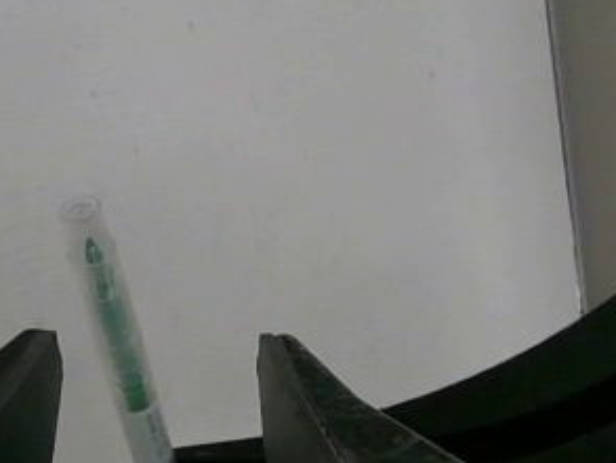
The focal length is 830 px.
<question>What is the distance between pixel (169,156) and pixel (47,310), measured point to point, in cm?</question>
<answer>Somewhere around 8.1 cm.</answer>
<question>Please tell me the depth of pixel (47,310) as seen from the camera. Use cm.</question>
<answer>27.1 cm.</answer>
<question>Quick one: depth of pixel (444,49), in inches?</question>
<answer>Around 19.6 in.</answer>
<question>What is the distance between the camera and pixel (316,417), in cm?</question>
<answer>Somewhere near 9.9 cm.</answer>
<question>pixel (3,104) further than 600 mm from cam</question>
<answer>No</answer>
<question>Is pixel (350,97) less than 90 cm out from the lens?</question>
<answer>Yes</answer>
